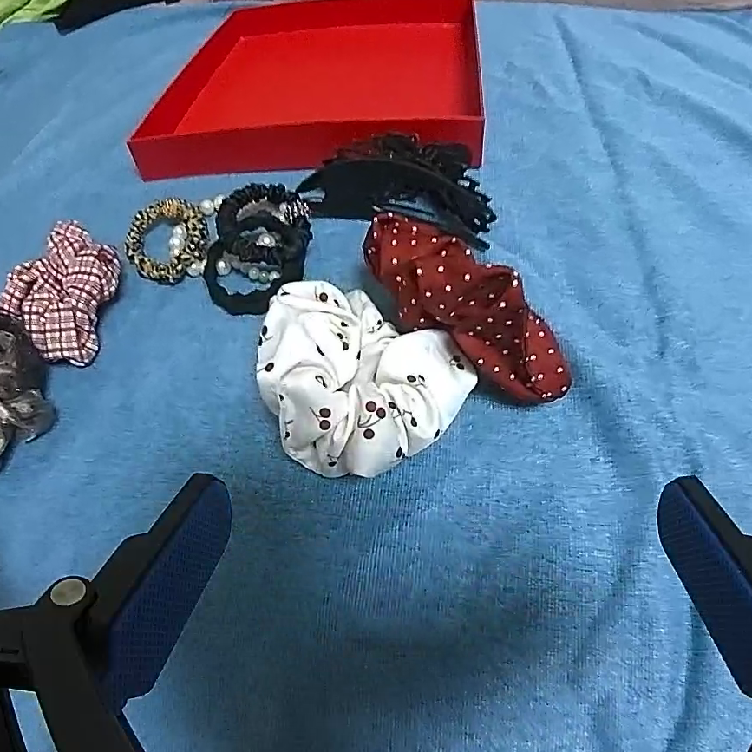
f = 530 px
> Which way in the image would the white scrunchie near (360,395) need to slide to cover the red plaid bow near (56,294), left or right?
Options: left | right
left
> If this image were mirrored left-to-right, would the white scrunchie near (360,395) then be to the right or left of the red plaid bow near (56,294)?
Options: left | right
left
